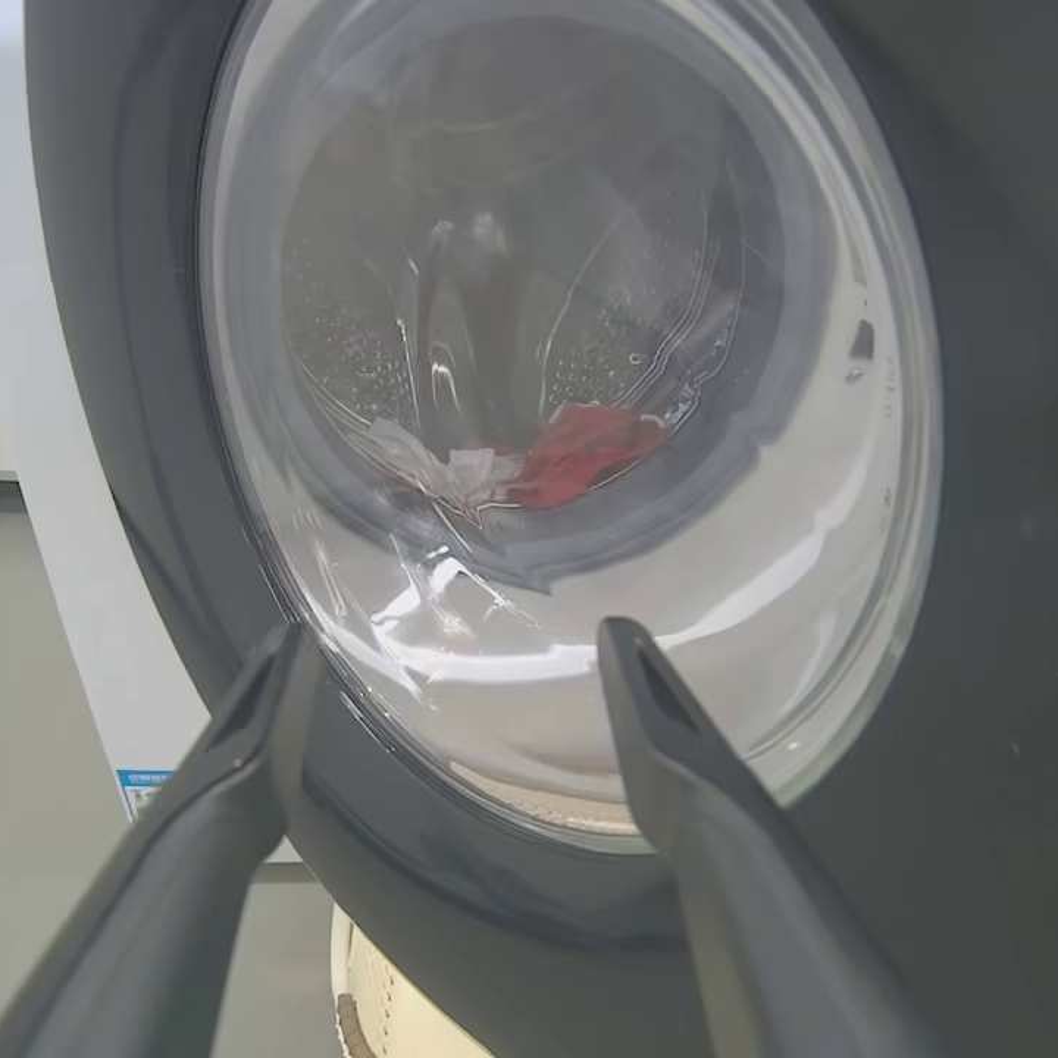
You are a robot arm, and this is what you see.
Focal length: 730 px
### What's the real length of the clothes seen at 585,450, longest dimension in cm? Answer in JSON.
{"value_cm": 8.8}

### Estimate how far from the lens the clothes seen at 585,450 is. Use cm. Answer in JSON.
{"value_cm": 44.0}

